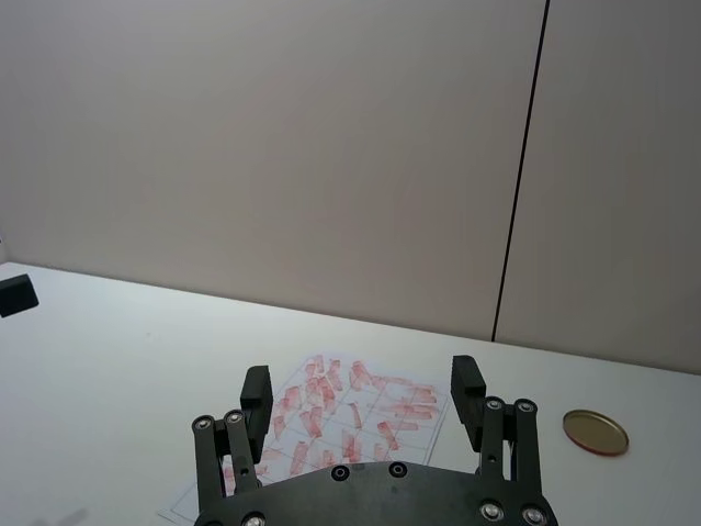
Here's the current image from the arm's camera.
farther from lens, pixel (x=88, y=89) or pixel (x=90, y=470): Pixel (x=88, y=89).
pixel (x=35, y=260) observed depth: 89.2 cm.
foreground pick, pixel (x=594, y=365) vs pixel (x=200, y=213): Pixel (x=594, y=365).
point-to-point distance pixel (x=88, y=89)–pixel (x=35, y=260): 40.9 cm.
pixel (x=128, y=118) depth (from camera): 69.8 cm.
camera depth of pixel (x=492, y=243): 60.4 cm.
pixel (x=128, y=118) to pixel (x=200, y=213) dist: 18.9 cm.
